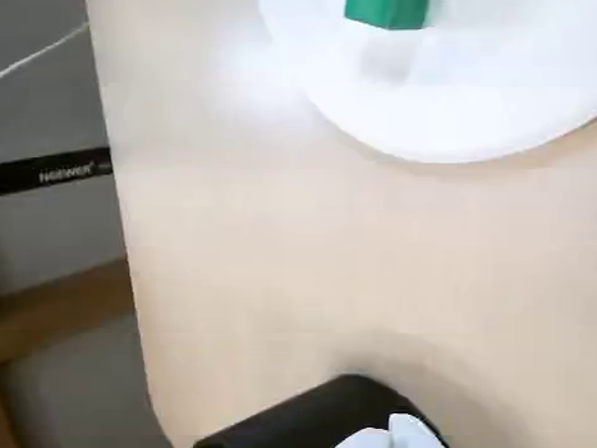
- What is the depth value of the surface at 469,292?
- around 186 millimeters
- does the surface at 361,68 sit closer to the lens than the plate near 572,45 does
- no
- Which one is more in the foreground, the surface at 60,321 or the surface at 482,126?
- the surface at 482,126
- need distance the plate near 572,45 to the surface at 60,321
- around 860 millimeters
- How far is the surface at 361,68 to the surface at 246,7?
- around 75 millimeters
